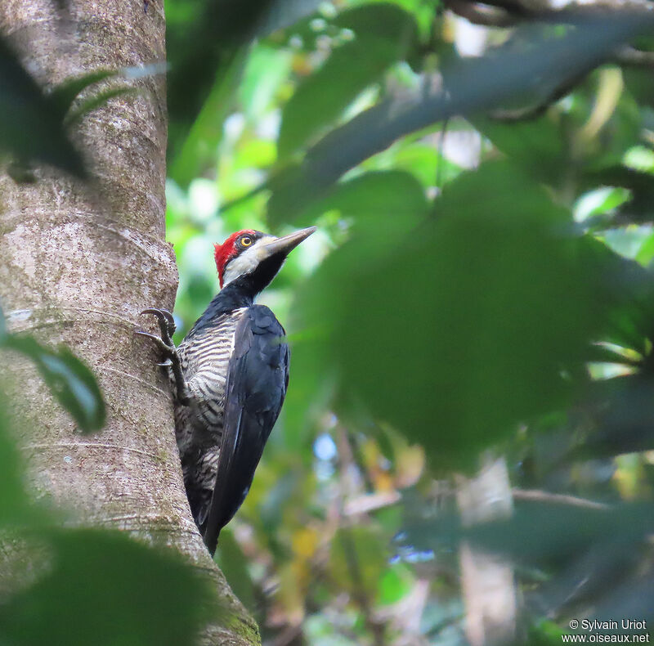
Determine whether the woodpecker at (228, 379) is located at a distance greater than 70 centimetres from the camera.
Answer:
Yes
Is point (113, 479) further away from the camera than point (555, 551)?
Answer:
Yes
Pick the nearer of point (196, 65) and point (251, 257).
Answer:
Point (196, 65)
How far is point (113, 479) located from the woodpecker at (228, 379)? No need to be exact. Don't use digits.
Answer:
Thirty-three centimetres
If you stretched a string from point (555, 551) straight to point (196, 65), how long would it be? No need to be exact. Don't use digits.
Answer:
Nineteen centimetres
